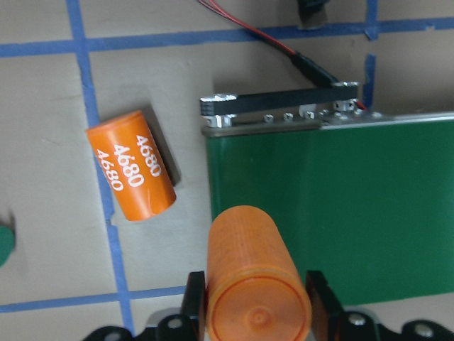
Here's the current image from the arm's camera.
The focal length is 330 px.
(1) How far away from the viewer does the orange cylinder at pixel x=259, y=302 sit?
Solution: About 134 mm.
